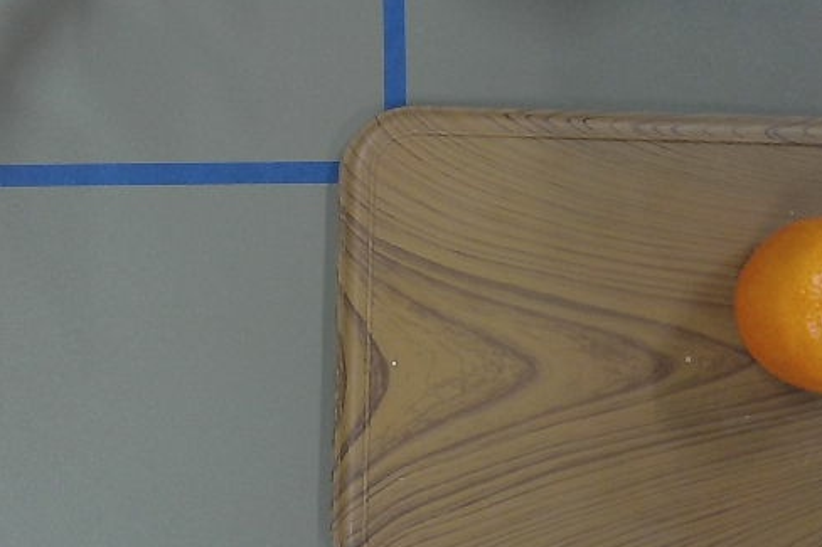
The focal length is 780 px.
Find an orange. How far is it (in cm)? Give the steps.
Pixel: (804, 307)
Edges: (795, 221), (795, 387)
Size in the image = 387 - 221 = 166 px
Actual size: about 6.7 cm
Depth = focal length * actual size / size in the image = 780 * 6.7 / 166 = 31.5 cm
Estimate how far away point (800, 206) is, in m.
0.345
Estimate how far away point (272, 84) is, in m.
0.359
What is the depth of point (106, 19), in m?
0.361
